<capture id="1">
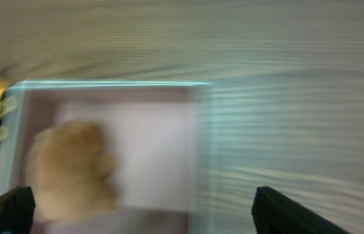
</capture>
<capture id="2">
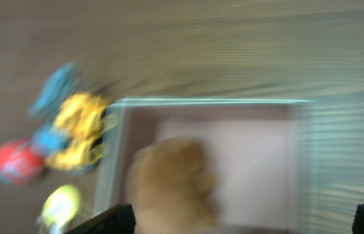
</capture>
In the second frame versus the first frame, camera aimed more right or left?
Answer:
left
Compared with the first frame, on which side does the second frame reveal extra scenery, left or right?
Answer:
left
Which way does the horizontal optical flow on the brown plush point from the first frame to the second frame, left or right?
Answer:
right
